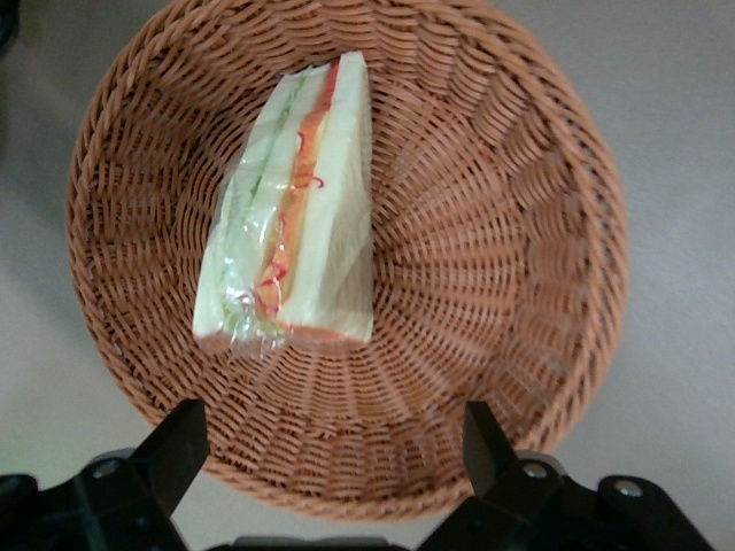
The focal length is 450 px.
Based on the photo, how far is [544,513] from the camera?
0.095m

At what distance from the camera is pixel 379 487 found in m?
0.268

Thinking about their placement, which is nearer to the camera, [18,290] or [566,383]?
[566,383]

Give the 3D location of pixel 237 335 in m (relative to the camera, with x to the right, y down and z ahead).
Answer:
(-0.053, 0.022, 0.176)

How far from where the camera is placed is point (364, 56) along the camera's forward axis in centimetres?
21.3

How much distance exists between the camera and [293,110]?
0.206 m

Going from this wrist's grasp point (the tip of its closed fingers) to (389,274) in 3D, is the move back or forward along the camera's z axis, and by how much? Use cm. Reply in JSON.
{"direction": "forward", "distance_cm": 9.6}

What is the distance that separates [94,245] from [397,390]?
19.7 centimetres

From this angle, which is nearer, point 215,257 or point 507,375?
point 215,257

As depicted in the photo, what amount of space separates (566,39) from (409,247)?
0.133m

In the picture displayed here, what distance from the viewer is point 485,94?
7.91 inches

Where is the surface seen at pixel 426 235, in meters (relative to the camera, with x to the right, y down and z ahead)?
(0.031, -0.025, 0.249)

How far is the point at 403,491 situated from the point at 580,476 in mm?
115

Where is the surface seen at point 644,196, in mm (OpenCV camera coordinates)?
(146, -45, 235)

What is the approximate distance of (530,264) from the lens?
23.1 cm

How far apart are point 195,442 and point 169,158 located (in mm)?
173

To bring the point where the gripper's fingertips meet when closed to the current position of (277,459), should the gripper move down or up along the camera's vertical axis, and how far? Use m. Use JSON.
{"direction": "down", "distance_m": 0.063}

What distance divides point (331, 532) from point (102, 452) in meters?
0.190

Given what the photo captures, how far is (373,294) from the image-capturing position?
0.264 metres

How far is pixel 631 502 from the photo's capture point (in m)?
0.094

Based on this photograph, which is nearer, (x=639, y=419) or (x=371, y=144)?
(x=371, y=144)

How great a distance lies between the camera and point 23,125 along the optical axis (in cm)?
29.5

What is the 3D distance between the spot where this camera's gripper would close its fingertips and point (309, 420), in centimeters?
13.6

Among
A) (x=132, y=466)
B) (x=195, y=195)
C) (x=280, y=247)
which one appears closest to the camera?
(x=132, y=466)

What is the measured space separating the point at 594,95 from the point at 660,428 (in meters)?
0.195

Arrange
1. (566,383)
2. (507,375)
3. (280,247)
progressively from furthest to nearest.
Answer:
(507,375)
(566,383)
(280,247)

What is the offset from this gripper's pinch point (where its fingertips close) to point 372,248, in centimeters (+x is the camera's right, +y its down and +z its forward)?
(1.3, -7.0, 7.5)
